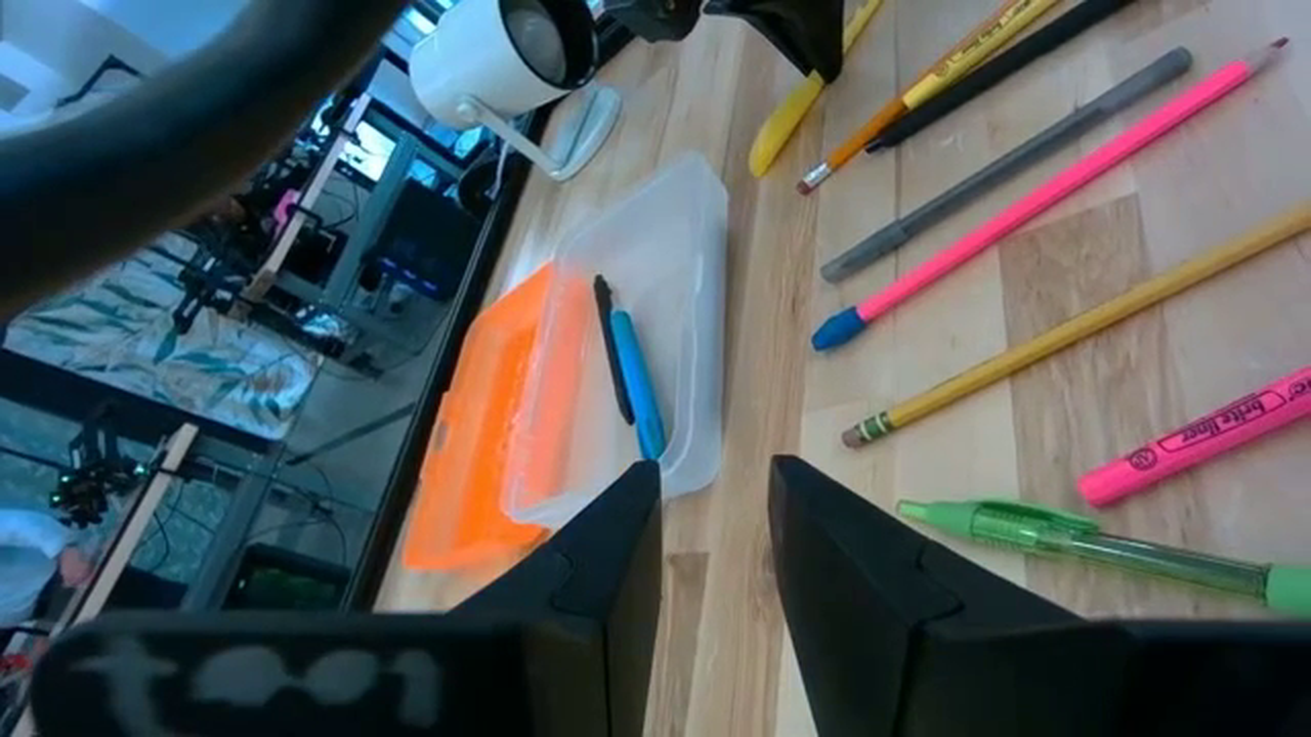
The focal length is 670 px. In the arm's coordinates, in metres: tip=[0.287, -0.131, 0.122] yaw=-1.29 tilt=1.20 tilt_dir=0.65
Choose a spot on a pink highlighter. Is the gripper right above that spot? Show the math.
Pink highlighter: pixel (1277, 406)
Going straight down, the gripper lands at: (1027, 676)
Error right in the image ≈ 0.083 m
Error up in the image ≈ 0.047 m
Image right, in the arm's axes = (cos(yaw), sin(yaw)) = (cos(-1.29), sin(-1.29)) = (0.277, -0.961)
Image up, in the arm's axes = (-sin(yaw), cos(yaw)) = (0.961, 0.277)
Move = error right × image right + error up × image up = 0.083 × (0.277, -0.961) + 0.047 × (0.961, 0.277) = (0.068, -0.067) m
Goal = tip + move = (0.287, -0.131) + (0.068, -0.067) = (0.355, -0.198) m
Length of the move = √(0.068² + (-0.067)²) = 0.095 m
Lined up (within 0.02 m)? 0.095 ≥ 0.02, so no
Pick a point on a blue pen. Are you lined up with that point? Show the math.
Blue pen: pixel (640, 385)
Going straight down, the gripper lands at: (1027, 676)
Error right in the image ≈ -0.141 m
Error up in the image ≈ 0.176 m
Image right, in the arm's axes = (cos(yaw), sin(yaw)) = (cos(-1.29), sin(-1.29)) = (0.277, -0.961)
Image up, in the arm's axes = (-sin(yaw), cos(yaw)) = (0.961, 0.277)
Move = error right × image right + error up × image up = -0.141 × (0.277, -0.961) + 0.176 × (0.961, 0.277) = (0.130, 0.184) m
Goal = tip + move = (0.287, -0.131) + (0.130, 0.184) = (0.417, 0.053) m
Length of the move = √(0.130² + 0.184²) = 0.225 m
Lined up (within 0.02 m)? 0.225 ≥ 0.02, so no
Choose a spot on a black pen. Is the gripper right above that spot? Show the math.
Black pen: pixel (599, 285)
Going straight down, the gripper lands at: (1027, 676)
Error right in the image ≈ -0.182 m
Error up in the image ≈ 0.287 m
Image right, in the arm's axes = (cos(yaw), sin(yaw)) = (cos(-1.29), sin(-1.29)) = (0.277, -0.961)
Image up, in the arm's axes = (-sin(yaw), cos(yaw)) = (0.961, 0.277)
Move = error right × image right + error up × image up = -0.182 × (0.277, -0.961) + 0.287 × (0.961, 0.277) = (0.225, 0.254) m
Goal = tip + move = (0.287, -0.131) + (0.225, 0.254) = (0.512, 0.123) m
Length of the move = √(0.225² + 0.254²) = 0.339 m
Lined up (within 0.02 m)? 0.339 ≥ 0.02, so no
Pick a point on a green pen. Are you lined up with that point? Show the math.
Green pen: pixel (1039, 531)
Going straight down, the gripper lands at: (1027, 676)
Error right in the image ≈ 0.019 m
Error up in the image ≈ 0.035 m
Image right, in the arm's axes = (cos(yaw), sin(yaw)) = (cos(-1.29), sin(-1.29)) = (0.277, -0.961)
Image up, in the arm's axes = (-sin(yaw), cos(yaw)) = (0.961, 0.277)
Move = error right × image right + error up × image up = 0.019 × (0.277, -0.961) + 0.035 × (0.961, 0.277) = (0.039, -0.009) m
Goal = tip + move = (0.287, -0.131) + (0.039, -0.009) = (0.326, -0.140) m
Length of the move = √(0.039² + (-0.009)²) = 0.040 m
Lined up (within 0.02 m)? 0.040 ≥ 0.02, so no
